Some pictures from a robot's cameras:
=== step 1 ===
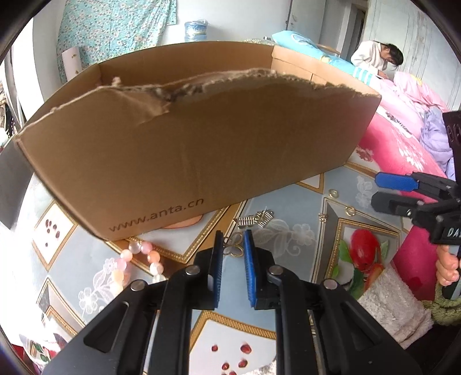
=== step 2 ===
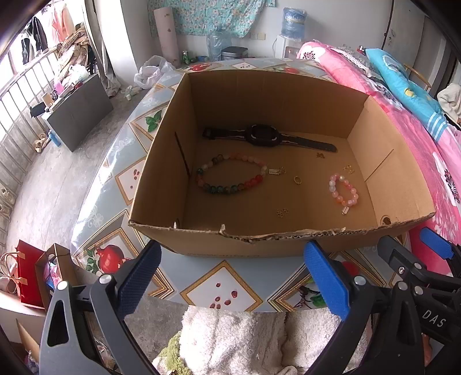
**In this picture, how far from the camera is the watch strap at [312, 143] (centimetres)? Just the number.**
27.5

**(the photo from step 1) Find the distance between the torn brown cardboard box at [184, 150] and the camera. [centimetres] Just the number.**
8.6

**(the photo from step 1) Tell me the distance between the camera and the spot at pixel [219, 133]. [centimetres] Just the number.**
8.7

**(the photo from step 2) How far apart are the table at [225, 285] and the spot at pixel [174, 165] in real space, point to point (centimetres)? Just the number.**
14.3

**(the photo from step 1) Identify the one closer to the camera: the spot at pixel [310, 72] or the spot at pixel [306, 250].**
spot at pixel [306, 250]

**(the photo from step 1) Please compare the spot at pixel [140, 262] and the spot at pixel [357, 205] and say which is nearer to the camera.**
spot at pixel [140, 262]

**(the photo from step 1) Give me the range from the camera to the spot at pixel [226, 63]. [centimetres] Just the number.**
23.5

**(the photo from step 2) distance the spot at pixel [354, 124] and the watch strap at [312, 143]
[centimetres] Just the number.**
10.3

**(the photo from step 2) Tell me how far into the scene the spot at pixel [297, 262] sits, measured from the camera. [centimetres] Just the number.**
19.0

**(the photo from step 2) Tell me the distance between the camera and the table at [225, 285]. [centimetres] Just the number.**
18.0

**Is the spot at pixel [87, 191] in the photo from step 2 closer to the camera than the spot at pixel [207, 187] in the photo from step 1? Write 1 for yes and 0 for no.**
0

